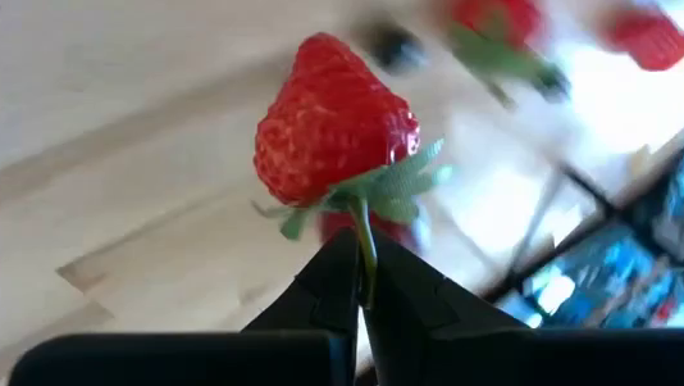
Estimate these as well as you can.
depth of the red strawberry located at (332,135)
9.0 cm
depth of point (460,81)
18.8 cm
depth of point (424,109)
18.8 cm
